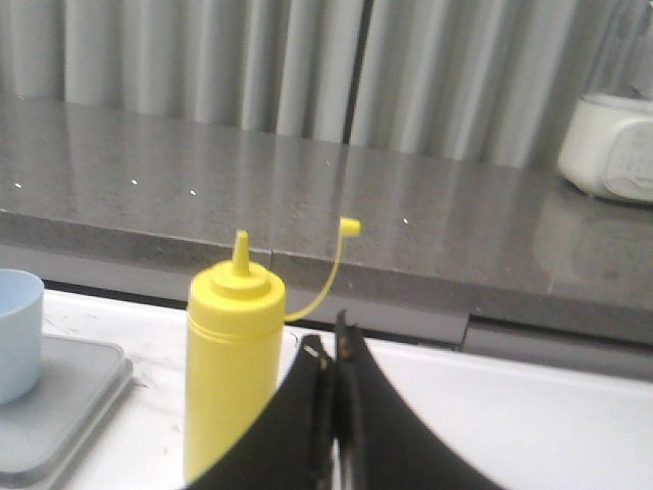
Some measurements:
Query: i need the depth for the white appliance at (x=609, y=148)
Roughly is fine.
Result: 84 centimeters
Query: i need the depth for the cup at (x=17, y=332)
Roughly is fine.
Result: 34 centimeters
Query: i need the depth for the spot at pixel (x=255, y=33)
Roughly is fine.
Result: 104 centimeters
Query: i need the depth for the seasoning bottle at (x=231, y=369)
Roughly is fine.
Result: 31 centimeters
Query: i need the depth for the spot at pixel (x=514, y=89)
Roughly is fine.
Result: 106 centimeters
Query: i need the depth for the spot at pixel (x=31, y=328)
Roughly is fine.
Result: 35 centimeters
